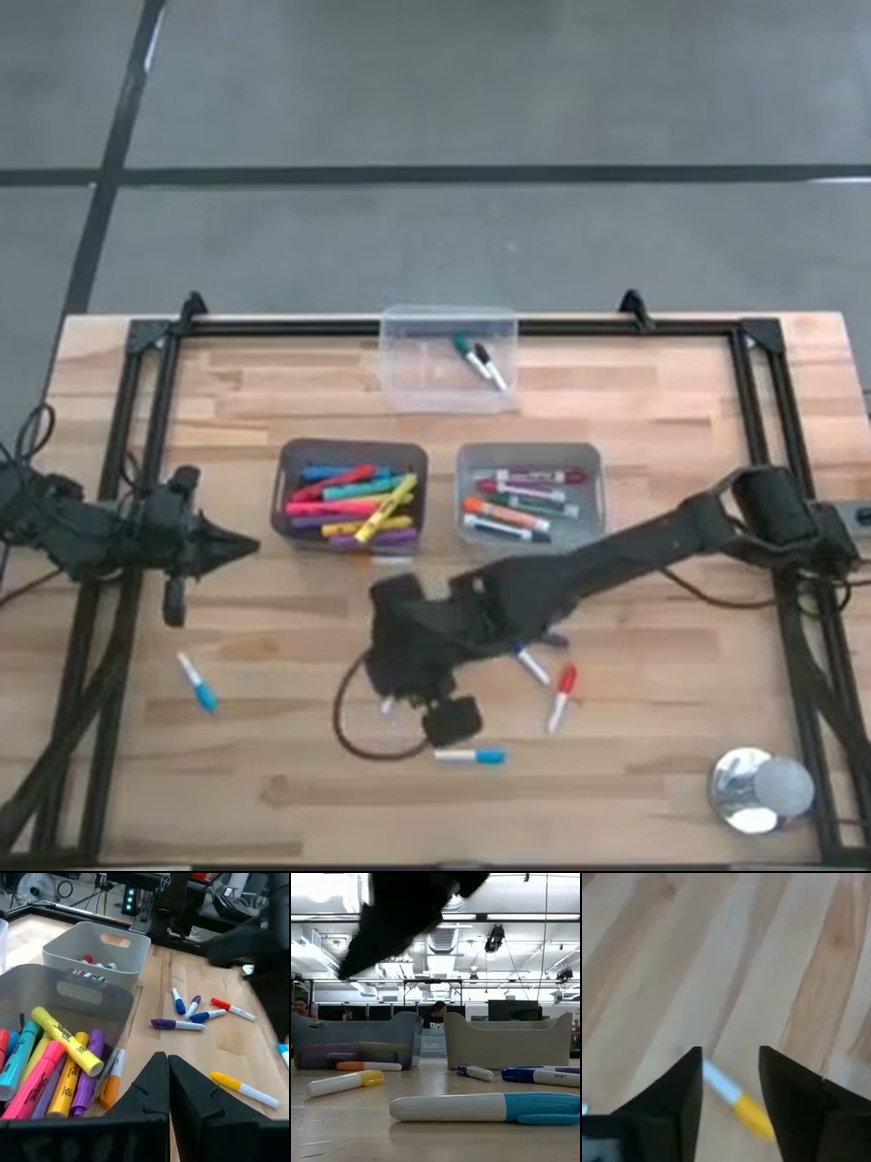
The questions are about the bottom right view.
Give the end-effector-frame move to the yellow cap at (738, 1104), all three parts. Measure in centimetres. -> right: 0.9; down: 6.4; forward: 5.1
